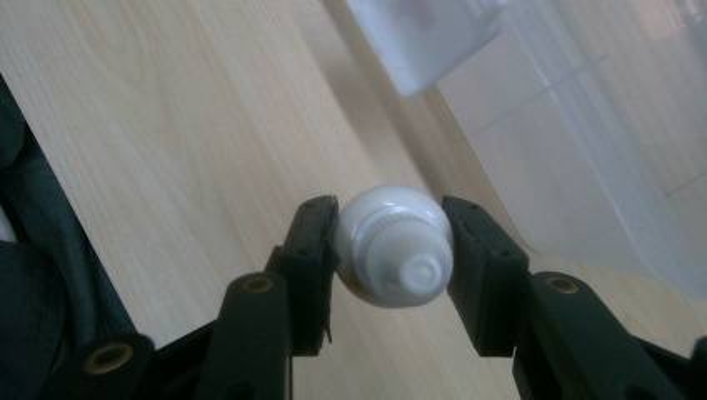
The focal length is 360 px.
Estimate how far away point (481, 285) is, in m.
0.075
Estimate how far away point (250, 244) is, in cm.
20.5
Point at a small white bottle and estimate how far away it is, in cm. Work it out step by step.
Pixel: (394, 229)
Opposite edges: (338, 250), (451, 243)
Size in the image = √((451 − 338)² + (250 − 243)²) = 113 px
Physical size ≈ 2.7 cm
Distance = focal length × physical size ÷ size in the image = 360 × 2.7 ÷ 113 = 8.6 cm
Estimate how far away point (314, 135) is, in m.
0.210
